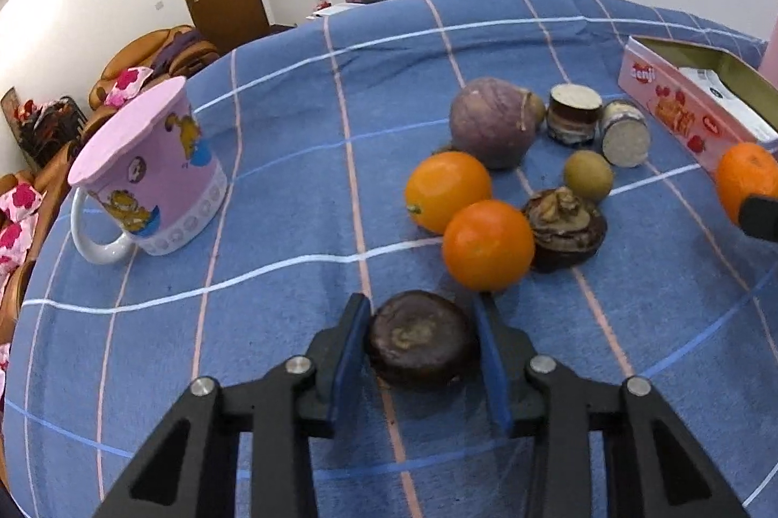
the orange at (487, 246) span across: 33 millimeters
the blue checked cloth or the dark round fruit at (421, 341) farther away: the blue checked cloth
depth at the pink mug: 131 millimeters
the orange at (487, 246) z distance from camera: 105 millimeters
